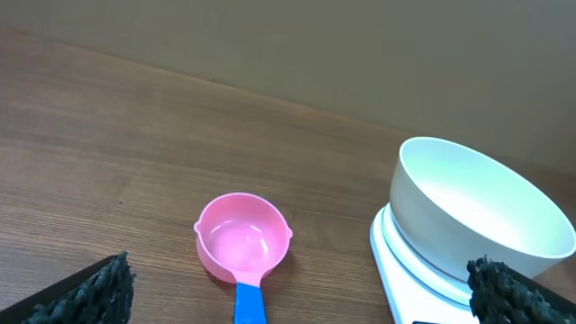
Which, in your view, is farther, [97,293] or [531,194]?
[531,194]

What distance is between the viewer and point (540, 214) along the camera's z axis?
0.346 metres

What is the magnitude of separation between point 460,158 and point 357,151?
0.170 m

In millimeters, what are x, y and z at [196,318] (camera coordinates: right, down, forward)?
(-63, 109, 261)

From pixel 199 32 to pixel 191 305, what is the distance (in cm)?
42.9

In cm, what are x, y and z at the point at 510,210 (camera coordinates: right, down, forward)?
(23.6, 5.2, 37.4)

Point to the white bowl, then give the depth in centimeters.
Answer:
(477,209), 39.3 centimeters

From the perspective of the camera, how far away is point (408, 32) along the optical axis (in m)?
0.568

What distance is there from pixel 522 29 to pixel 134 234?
25.09 inches

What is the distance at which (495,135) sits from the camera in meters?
0.681

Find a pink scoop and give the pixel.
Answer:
(243, 240)

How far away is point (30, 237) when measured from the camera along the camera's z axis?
0.913 ft

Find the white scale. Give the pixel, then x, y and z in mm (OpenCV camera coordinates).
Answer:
[411,294], at (103, 110, 302)

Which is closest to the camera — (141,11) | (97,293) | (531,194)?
(97,293)

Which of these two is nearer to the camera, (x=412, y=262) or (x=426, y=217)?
(x=426, y=217)

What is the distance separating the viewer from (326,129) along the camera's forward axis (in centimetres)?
57.3

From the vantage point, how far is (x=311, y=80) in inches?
24.05

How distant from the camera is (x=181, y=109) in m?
0.495

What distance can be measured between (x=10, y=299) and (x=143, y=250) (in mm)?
83

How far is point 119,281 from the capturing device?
93 mm
